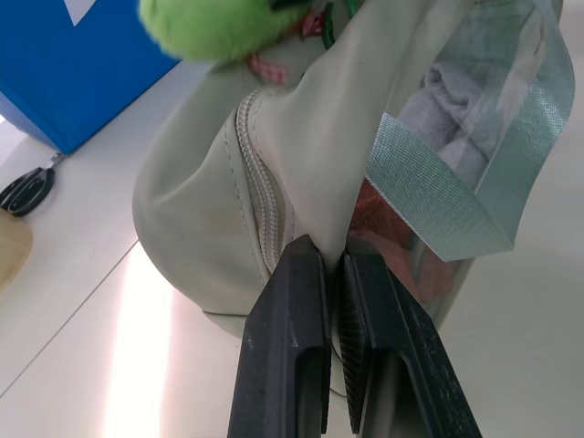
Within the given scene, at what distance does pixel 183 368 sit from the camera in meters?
0.224

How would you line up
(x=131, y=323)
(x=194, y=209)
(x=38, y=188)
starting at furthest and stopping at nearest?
(x=38, y=188)
(x=131, y=323)
(x=194, y=209)

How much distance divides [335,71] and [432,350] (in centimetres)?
6.7

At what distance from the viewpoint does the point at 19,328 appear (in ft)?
0.930

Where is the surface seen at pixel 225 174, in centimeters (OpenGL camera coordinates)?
(-1.9, 1.3, -10.5)

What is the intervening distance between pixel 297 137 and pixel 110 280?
0.254 m

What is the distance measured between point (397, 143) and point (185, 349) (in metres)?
0.195

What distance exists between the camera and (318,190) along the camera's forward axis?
0.270 ft

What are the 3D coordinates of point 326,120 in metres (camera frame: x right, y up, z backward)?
(0.008, 0.024, -0.085)

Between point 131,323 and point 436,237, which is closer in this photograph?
point 436,237

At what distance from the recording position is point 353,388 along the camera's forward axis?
0.225ft

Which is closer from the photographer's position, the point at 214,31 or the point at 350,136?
the point at 350,136

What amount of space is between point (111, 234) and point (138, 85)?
214 mm

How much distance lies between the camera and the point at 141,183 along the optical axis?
11.6 centimetres

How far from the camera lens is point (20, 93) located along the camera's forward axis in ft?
1.142

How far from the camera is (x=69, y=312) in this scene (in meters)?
0.278

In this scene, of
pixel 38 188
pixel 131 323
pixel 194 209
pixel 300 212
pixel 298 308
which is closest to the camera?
pixel 298 308

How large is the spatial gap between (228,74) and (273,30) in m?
0.022

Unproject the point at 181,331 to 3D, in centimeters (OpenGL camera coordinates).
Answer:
(-7.4, -7.4, -24.0)

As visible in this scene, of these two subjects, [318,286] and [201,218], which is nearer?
[318,286]

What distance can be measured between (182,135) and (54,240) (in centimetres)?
29.1

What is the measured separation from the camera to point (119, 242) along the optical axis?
0.308 meters

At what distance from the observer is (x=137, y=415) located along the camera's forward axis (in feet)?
0.704
